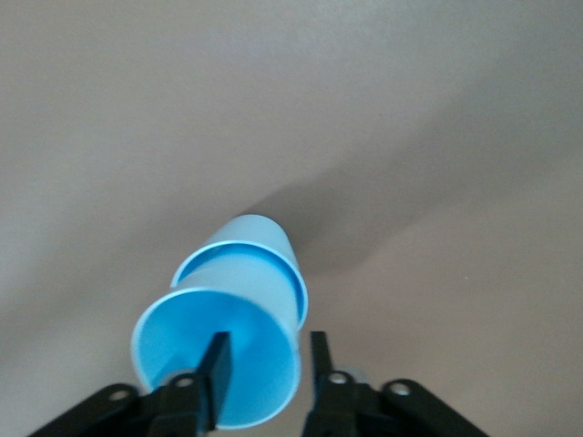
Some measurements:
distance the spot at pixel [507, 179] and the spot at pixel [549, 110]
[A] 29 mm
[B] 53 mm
B
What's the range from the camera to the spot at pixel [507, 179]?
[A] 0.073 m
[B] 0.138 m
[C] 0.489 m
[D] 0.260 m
D
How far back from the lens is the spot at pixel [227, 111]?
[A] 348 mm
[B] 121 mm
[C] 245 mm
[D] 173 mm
C
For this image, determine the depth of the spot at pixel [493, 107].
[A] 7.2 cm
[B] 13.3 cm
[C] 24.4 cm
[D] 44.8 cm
C
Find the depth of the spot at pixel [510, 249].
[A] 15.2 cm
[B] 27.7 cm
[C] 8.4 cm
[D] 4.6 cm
B
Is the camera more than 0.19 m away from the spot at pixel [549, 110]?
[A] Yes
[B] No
A
